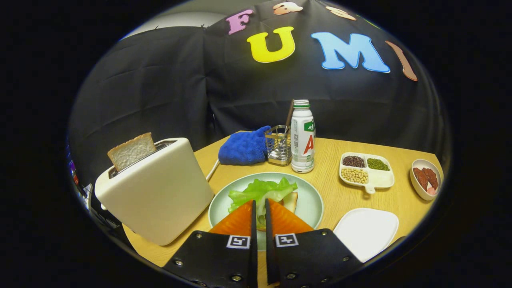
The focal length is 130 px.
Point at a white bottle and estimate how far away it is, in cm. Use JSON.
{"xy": [303, 138], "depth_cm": 29.2}
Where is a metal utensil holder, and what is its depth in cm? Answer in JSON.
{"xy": [279, 149], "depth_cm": 38.3}
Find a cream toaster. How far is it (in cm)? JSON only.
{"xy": [160, 192], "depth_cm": 14.6}
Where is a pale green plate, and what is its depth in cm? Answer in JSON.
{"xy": [313, 202], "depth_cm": 20.9}
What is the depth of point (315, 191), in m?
0.22
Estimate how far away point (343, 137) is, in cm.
56.0
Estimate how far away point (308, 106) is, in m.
0.27
